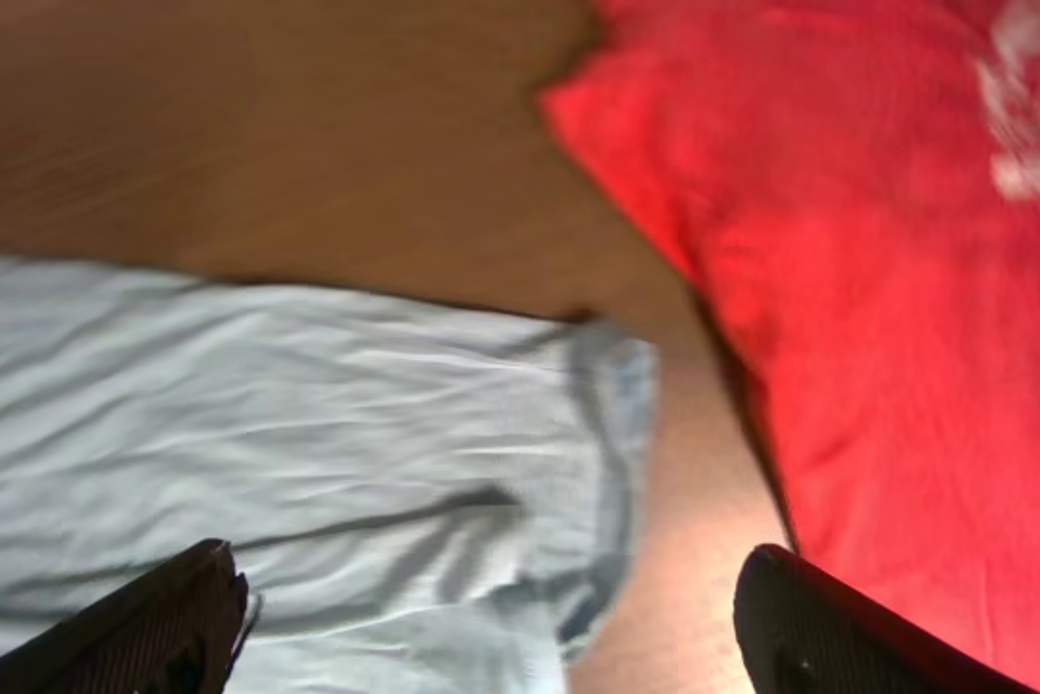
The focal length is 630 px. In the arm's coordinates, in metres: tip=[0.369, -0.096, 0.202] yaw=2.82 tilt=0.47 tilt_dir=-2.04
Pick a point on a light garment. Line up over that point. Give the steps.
Light garment: pixel (131, 413)
Spot straight below the gripper: (458, 434)
Gap right in the image ≈ -0.153 m
Gap up in the image ≈ 0.011 m
Image right, in the arm's axes = (cos(yaw), sin(yaw)) = (cos(2.82), sin(2.82)) = (-0.949, 0.316)
Image up, in the arm's axes = (-sin(yaw), cos(yaw)) = (-0.316, -0.949)
Move = gap right × image right + gap up × image up = -0.153 × (-0.949, 0.316) + 0.011 × (-0.316, -0.949) = (0.142, -0.059) m
Goal = tip + move = (0.369, -0.096) + (0.142, -0.059) = (0.511, -0.155) m
Distance to move = √(0.142² + (-0.059)²) = 0.154 m
Lined up before moving (within 0.02 m)? 0.154 ≥ 0.02, so no
